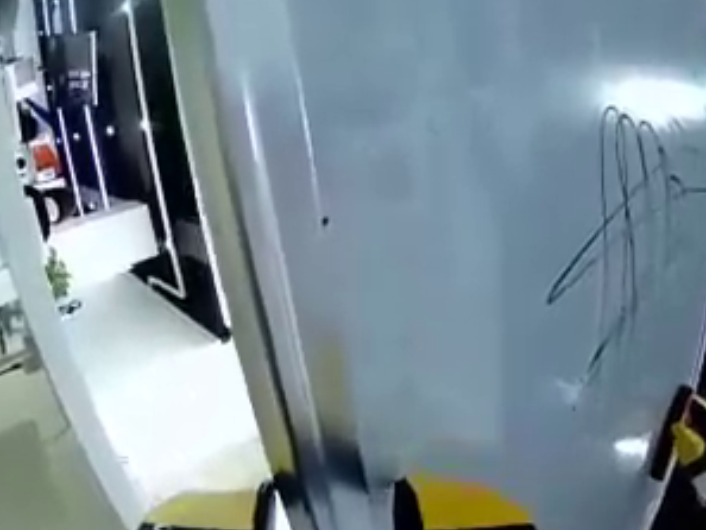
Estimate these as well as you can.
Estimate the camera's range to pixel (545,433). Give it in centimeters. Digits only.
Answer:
17.6
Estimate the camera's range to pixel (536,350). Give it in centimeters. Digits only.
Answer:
15.7
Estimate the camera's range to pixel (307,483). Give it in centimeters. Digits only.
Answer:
9.8
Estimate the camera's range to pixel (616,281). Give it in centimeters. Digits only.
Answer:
20.6
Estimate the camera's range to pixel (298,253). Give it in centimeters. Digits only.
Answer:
8.6
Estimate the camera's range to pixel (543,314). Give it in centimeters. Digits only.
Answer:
15.6
